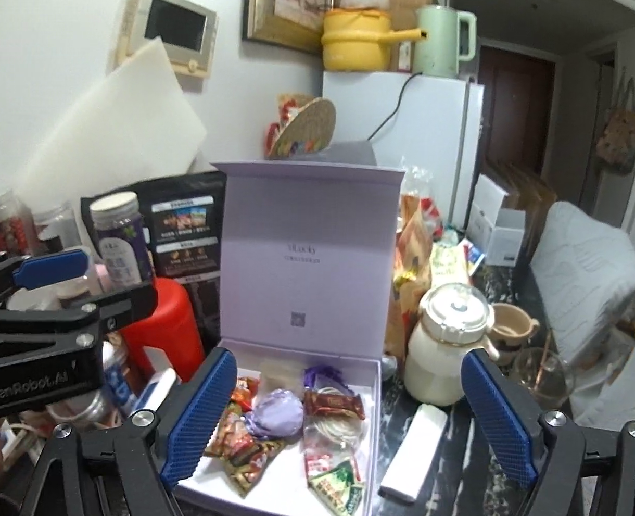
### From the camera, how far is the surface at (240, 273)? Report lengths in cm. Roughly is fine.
41 cm

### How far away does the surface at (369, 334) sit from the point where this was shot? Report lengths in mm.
390 mm

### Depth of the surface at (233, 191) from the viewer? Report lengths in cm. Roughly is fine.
40 cm

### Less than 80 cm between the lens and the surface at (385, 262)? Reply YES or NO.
YES

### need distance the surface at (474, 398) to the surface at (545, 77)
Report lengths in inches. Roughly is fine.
157 in

